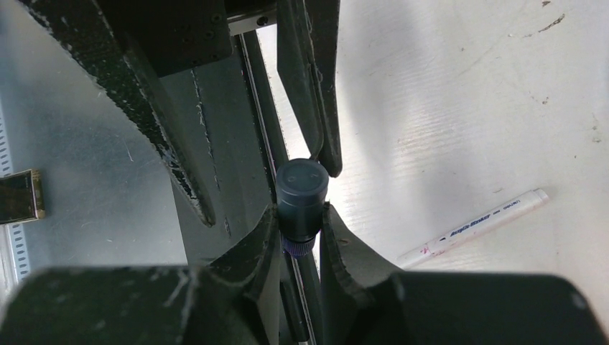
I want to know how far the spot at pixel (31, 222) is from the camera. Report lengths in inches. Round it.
~19 inches

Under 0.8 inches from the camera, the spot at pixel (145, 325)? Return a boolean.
False

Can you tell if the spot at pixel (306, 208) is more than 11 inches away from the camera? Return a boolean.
False

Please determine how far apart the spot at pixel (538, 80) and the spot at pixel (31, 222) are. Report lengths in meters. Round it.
~0.67 meters

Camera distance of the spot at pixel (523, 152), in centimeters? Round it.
~23 centimeters

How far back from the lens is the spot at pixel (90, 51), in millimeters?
~89 millimeters

